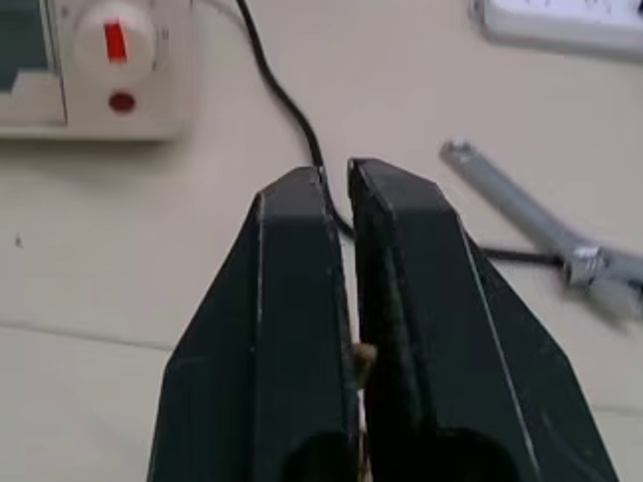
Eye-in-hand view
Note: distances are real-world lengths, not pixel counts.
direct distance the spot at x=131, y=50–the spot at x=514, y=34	29.8 centimetres
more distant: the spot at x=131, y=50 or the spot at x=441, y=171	The spot at x=441, y=171
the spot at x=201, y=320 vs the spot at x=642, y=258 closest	The spot at x=201, y=320
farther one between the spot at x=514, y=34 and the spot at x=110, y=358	The spot at x=514, y=34
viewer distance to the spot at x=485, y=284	7.3 centimetres
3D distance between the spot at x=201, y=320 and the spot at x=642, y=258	34.5 centimetres
